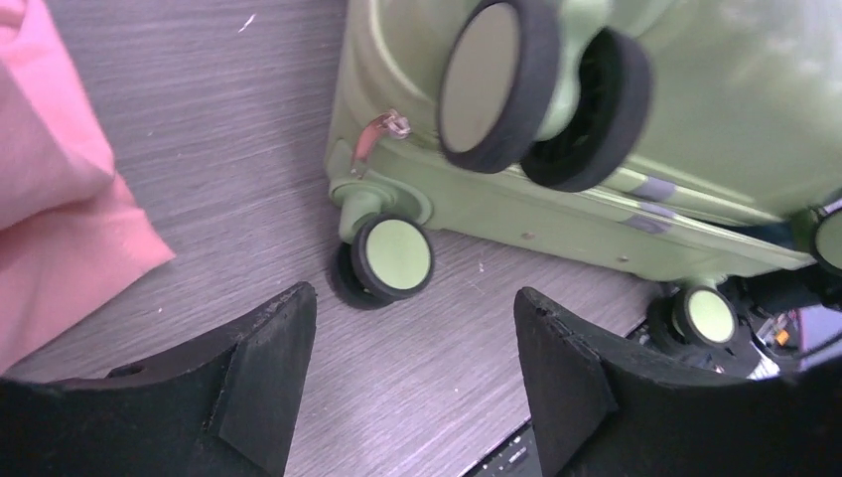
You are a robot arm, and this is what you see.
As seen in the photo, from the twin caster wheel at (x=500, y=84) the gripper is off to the left.
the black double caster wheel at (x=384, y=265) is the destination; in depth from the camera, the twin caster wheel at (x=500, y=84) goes farther
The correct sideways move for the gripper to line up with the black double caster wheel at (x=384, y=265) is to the left.
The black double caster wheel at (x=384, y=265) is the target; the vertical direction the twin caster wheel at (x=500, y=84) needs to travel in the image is down.
